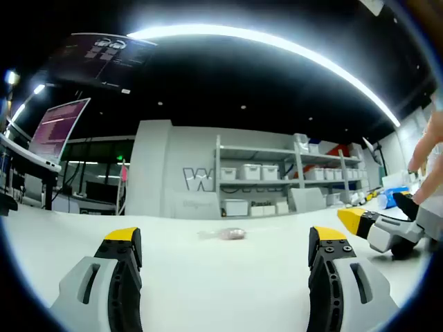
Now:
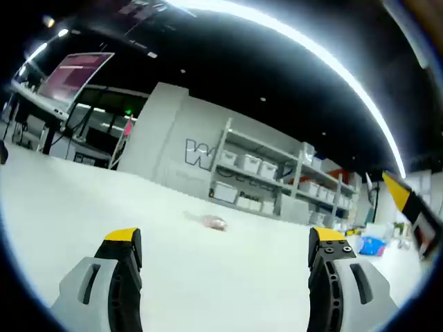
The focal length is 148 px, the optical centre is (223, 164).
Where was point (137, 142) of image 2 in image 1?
[136, 184]
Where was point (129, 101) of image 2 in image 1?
[117, 147]
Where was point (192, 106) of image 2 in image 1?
[179, 136]
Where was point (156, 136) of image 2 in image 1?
[153, 174]
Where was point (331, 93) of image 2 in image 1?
[304, 77]
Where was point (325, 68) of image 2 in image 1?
[290, 56]
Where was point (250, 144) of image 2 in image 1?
[245, 153]
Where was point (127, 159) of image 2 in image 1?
[132, 203]
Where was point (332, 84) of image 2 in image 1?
[302, 68]
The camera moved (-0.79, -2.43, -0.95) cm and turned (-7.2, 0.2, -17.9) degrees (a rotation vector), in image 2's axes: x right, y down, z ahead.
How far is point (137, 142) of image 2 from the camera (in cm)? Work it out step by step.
Same point in image 1: (136, 184)
Lens distortion: too large to triangulate
Depth ≈ 237.9 cm
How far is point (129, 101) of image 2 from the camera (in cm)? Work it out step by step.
Same point in image 1: (117, 147)
Lens distortion: too large to triangulate
Depth ≈ 295.1 cm
